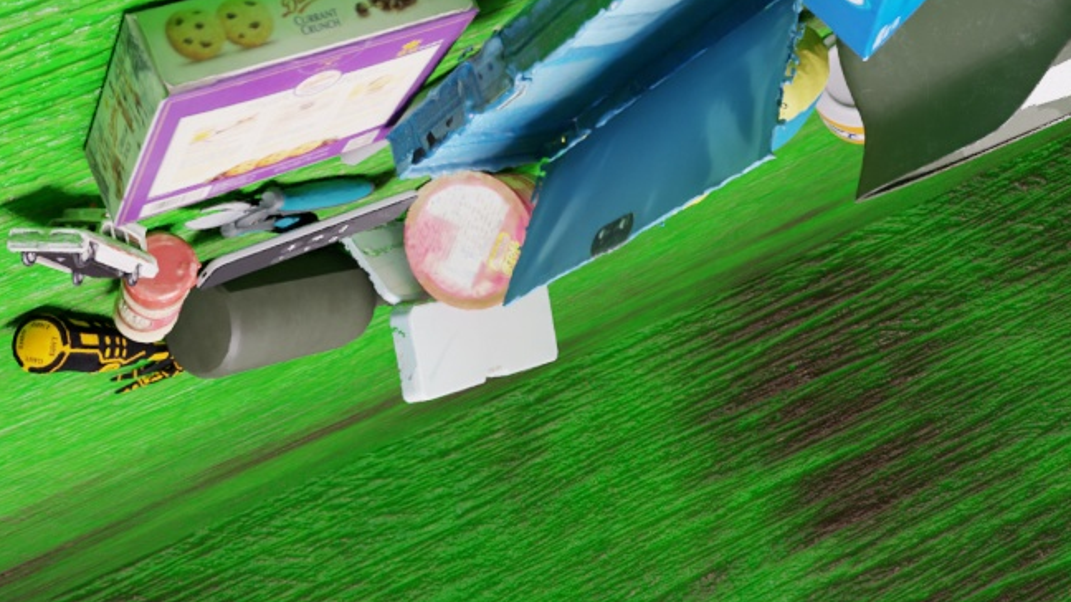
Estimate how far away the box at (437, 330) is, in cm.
111.5
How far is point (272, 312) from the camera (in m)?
1.02
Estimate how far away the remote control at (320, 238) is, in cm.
94.0
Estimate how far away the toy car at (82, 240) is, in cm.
76.0
